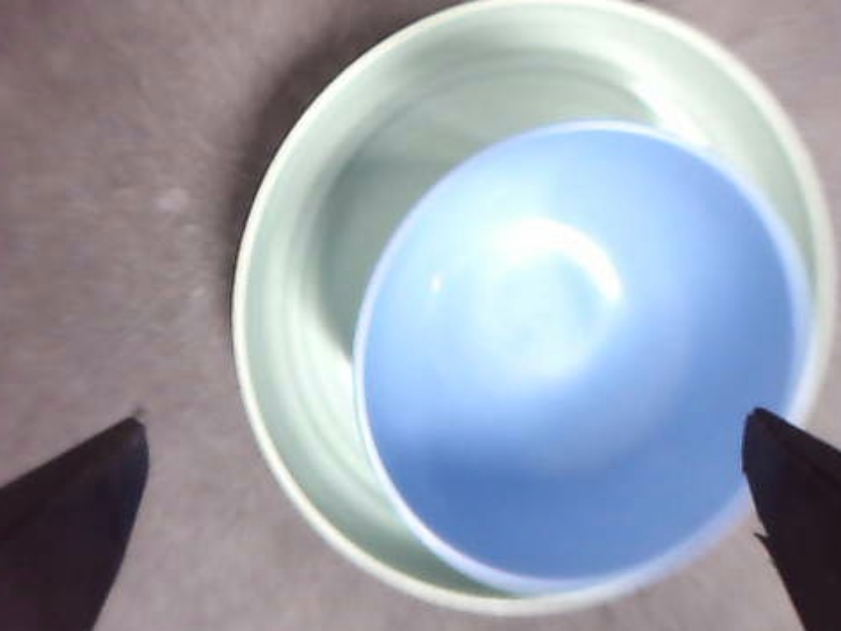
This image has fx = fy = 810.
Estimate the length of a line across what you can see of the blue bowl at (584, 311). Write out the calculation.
Physical size ≈ 13.6 cm
Opposite edges: (467, 573), (682, 144)
Size in pixels = √((682 - 467)² + (573 - 144)²) = 480 px
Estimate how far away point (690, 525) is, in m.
0.24
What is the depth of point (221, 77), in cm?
25.6
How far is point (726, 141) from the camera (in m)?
0.28
